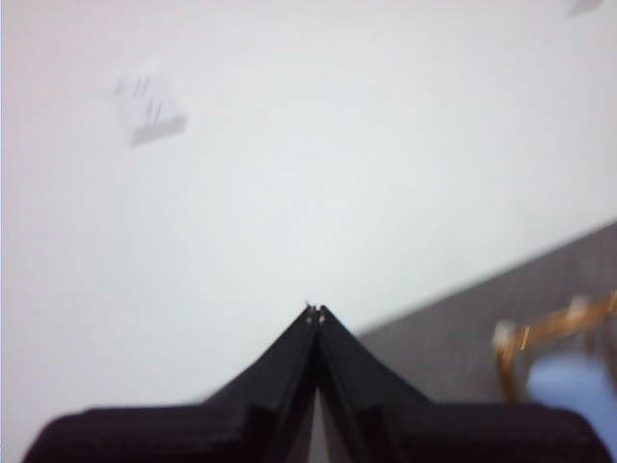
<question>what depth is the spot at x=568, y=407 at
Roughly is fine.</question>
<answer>I'd say 336 mm.</answer>
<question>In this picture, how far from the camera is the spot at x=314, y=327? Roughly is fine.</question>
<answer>Close to 113 mm.</answer>
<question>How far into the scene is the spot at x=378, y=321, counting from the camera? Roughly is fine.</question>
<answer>The spot at x=378, y=321 sits about 828 mm away.</answer>
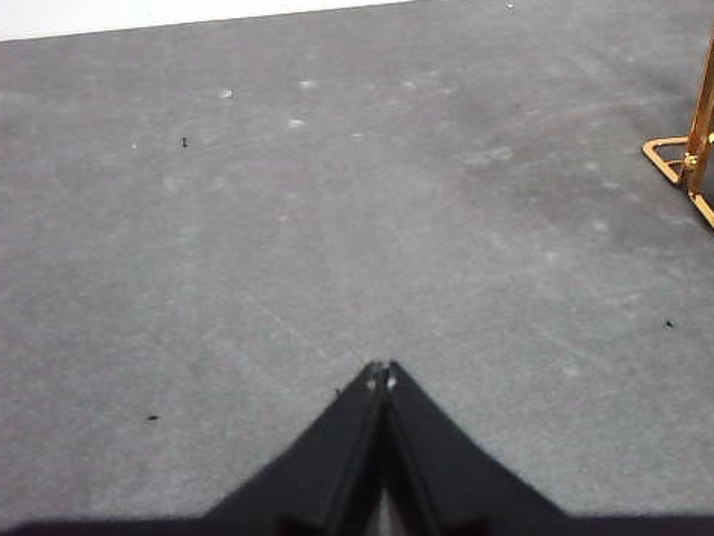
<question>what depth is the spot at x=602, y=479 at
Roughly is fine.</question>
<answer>I'd say 239 mm.</answer>
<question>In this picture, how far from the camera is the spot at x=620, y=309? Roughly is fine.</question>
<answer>Close to 308 mm.</answer>
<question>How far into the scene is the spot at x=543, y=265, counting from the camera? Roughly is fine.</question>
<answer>The spot at x=543, y=265 sits about 336 mm away.</answer>
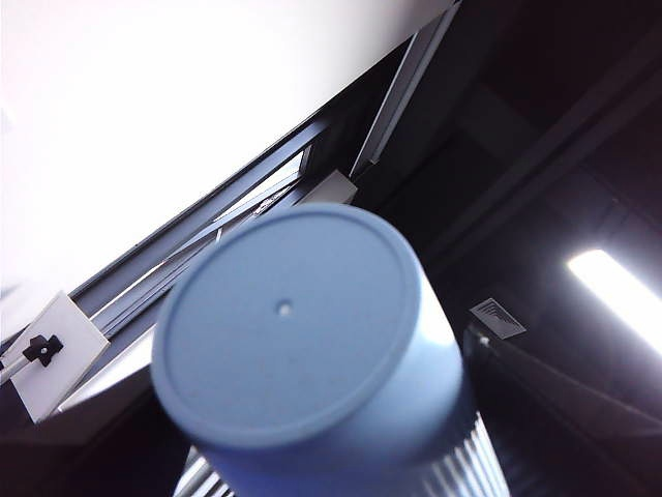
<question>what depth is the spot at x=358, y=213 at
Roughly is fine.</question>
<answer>I'd say 105 mm.</answer>
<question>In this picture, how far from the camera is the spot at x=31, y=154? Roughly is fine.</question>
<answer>Close to 927 mm.</answer>
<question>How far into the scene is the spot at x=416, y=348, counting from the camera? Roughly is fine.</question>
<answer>The spot at x=416, y=348 sits about 87 mm away.</answer>
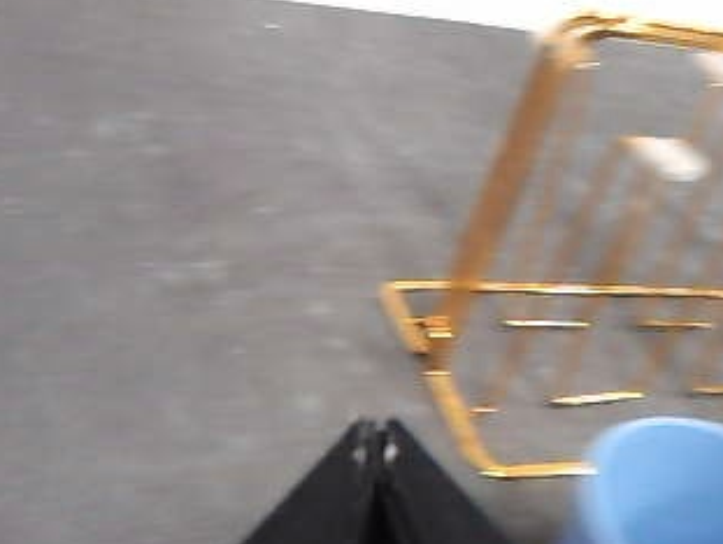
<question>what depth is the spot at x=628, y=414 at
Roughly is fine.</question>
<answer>I'd say 486 mm.</answer>
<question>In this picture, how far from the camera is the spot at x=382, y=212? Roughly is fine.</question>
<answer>Close to 575 mm.</answer>
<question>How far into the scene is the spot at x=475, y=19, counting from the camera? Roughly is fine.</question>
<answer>The spot at x=475, y=19 sits about 876 mm away.</answer>
